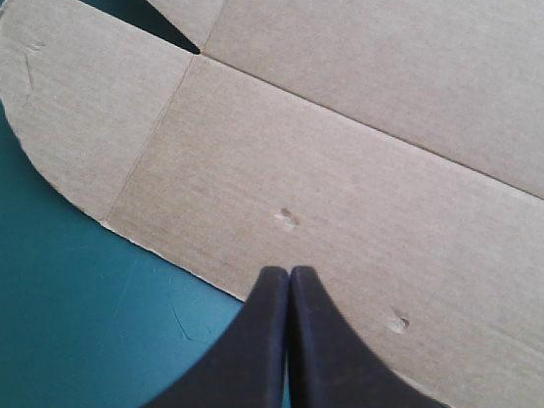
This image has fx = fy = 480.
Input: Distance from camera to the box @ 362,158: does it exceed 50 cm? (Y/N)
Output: N.
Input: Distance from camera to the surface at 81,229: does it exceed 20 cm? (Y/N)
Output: Y.
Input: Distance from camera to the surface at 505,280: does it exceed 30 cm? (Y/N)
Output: N.
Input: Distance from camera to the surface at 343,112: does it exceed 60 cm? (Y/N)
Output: N.
